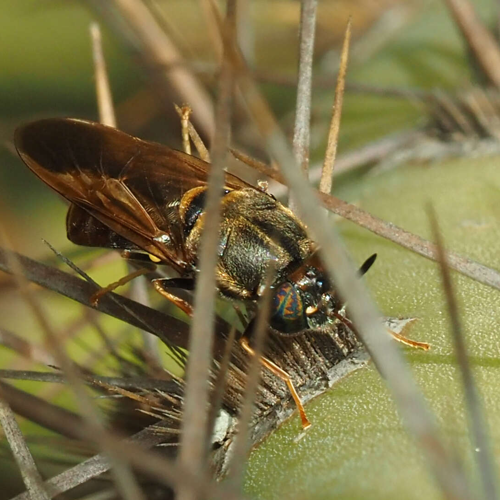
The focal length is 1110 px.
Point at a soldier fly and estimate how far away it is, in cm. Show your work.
Location: (173, 223)
Edge pixels: (21, 127), (350, 325)
Size in pixels = √((350 - 21)² + (325 - 127)²) = 384 px
Real size ≈ 1.7 cm
Distance from the camera = focal length × real size / size in pixels = 1110 × 1.7 / 384 = 4.9 cm
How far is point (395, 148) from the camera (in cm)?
6.2
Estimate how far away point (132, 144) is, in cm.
5.0
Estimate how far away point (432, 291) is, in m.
0.044
